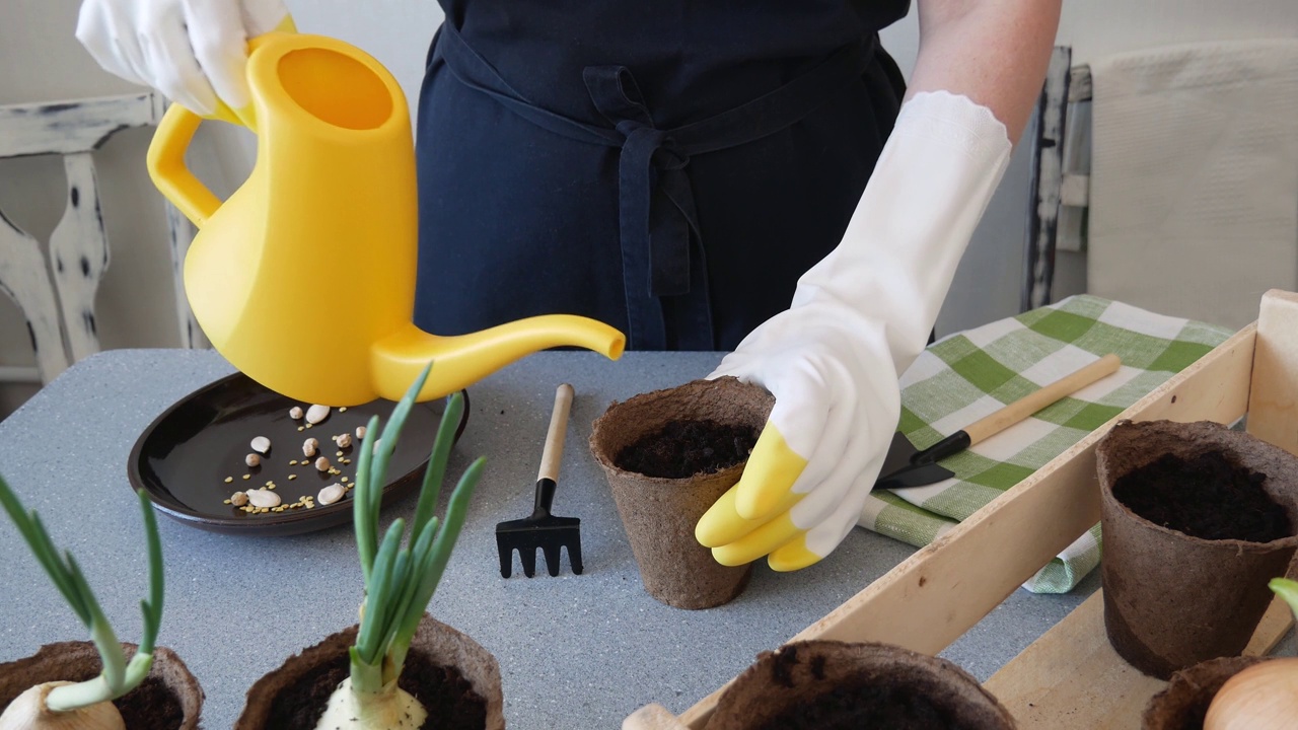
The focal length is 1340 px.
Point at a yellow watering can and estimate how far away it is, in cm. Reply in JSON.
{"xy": [328, 238], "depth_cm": 65.2}
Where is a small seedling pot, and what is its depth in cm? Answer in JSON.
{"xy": [856, 689], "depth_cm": 51.5}
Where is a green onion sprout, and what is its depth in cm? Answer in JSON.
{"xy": [398, 569], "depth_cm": 48.2}
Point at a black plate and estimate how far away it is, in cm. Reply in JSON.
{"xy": [227, 438], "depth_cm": 87.3}
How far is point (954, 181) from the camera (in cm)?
78.8
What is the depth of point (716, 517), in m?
0.647
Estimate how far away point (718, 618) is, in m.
0.705
